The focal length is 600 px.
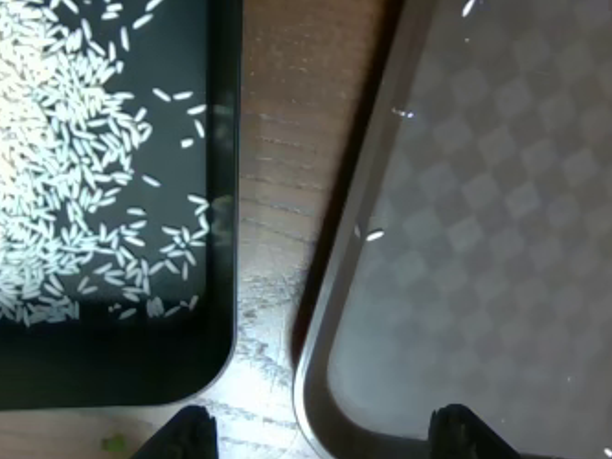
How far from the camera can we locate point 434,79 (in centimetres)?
20.5

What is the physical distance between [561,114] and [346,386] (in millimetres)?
133

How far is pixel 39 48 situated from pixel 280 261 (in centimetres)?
10.7

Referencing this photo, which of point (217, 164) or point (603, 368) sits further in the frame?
point (603, 368)

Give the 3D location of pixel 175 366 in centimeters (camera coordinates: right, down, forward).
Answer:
(-4.4, 4.6, 20.3)

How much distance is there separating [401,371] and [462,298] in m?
0.039

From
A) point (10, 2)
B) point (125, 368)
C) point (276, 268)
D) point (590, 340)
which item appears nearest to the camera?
point (10, 2)

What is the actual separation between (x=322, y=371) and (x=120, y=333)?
78 millimetres

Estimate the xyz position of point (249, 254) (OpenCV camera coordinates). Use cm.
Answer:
(-2.1, 0.9, 22.0)

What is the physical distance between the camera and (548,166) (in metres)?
0.221

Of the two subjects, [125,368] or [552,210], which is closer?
[125,368]

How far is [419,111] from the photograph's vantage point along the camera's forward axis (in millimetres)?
208

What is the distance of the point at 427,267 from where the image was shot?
22.8 centimetres

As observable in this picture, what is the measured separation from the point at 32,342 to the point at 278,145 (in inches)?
4.38

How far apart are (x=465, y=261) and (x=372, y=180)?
0.051 meters

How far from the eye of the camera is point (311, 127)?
20.7 cm

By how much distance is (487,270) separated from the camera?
232 millimetres

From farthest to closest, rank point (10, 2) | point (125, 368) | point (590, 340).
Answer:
1. point (590, 340)
2. point (125, 368)
3. point (10, 2)

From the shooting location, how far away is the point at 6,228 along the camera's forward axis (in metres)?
0.202

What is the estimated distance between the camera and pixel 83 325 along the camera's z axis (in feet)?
0.711

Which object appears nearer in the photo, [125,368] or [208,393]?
[125,368]

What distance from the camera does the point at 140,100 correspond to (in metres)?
0.195

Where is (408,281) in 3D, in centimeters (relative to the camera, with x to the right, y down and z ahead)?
(4.0, 2.0, 22.9)
